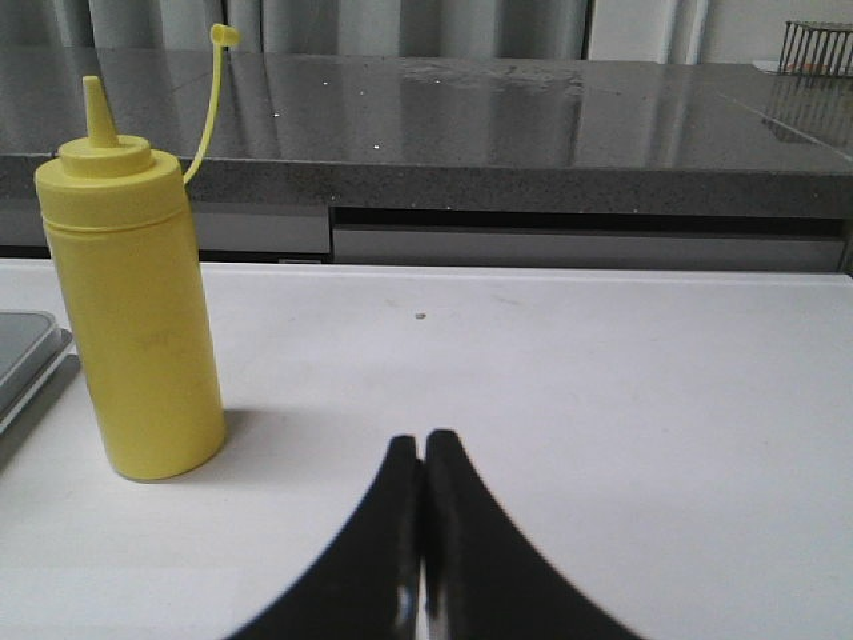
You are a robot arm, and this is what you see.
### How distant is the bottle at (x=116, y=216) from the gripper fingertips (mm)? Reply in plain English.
The straight-line distance between the gripper tips and the bottle is 225 mm.

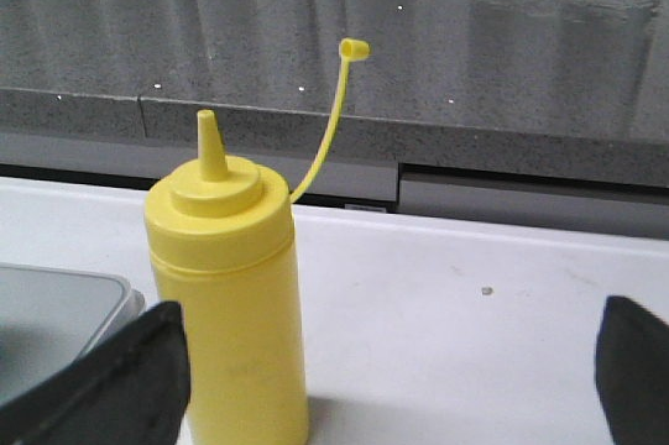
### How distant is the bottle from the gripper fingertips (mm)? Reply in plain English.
The straight-line distance between the gripper tips and the bottle is 154 mm.

